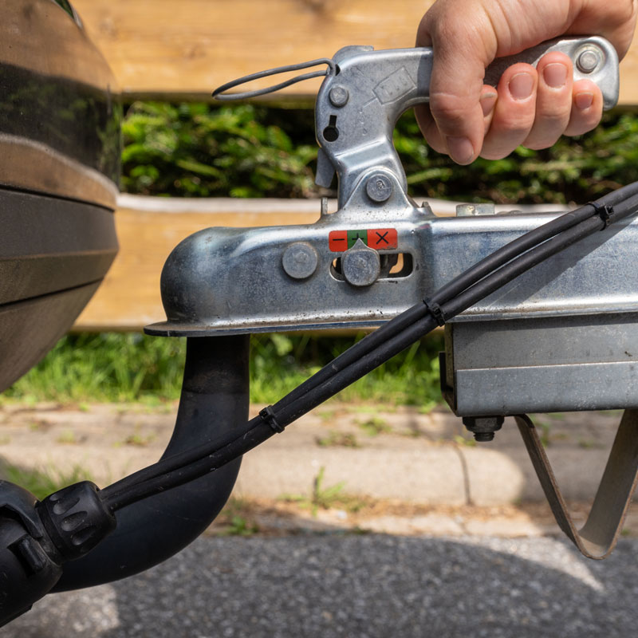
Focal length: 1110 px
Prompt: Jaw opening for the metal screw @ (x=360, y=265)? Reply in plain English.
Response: Looks like 18 mm.

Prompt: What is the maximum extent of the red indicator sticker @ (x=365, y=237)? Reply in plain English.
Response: Around 31 mm long.

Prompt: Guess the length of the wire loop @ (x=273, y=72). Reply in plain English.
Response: I make the wire loop @ (x=273, y=72) about 61 mm.

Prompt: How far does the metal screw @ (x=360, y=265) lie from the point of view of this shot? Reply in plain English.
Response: It's roughly 494 mm from the lens.

